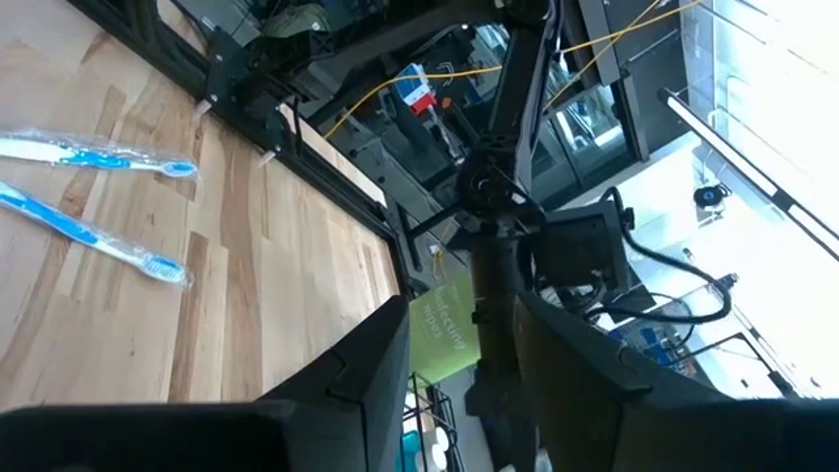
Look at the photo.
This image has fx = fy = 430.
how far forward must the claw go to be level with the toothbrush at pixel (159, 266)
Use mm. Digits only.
217
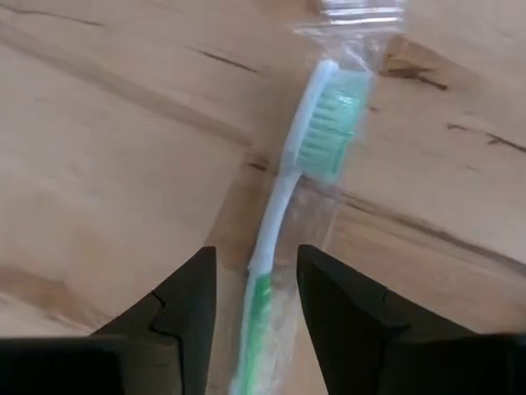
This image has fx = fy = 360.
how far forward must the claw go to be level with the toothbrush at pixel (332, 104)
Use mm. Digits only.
9
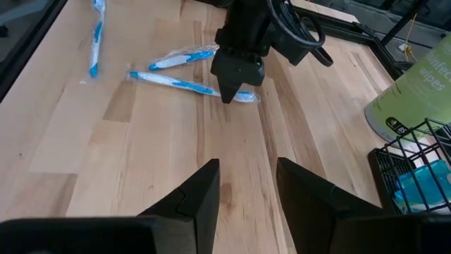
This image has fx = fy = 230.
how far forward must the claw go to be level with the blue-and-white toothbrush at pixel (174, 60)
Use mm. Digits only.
279
